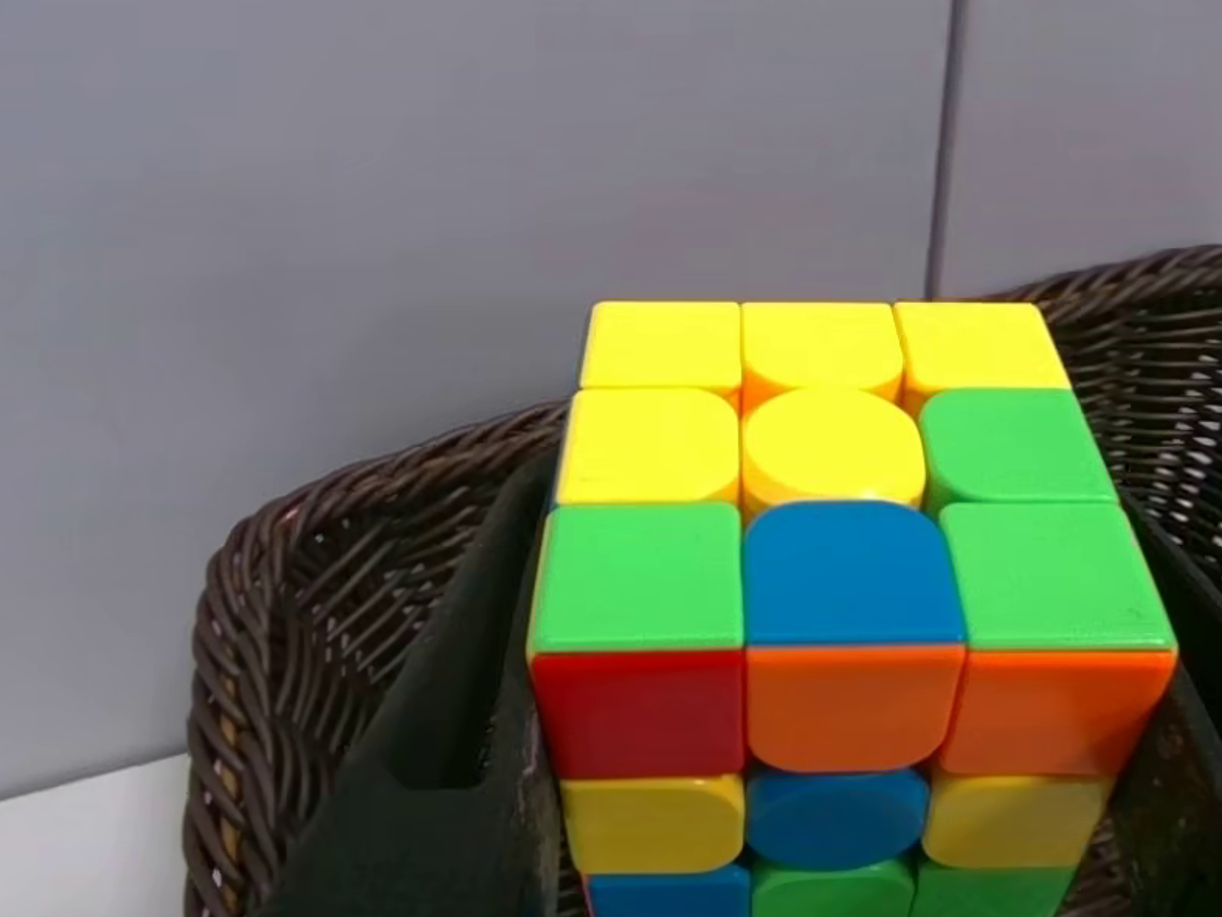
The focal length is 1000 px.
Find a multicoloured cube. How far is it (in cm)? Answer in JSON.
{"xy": [853, 638], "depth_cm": 8.9}
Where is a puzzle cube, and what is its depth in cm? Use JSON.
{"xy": [847, 573], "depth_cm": 9.4}
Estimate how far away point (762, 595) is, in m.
0.092
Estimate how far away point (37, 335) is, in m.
0.212
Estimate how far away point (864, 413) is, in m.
0.111
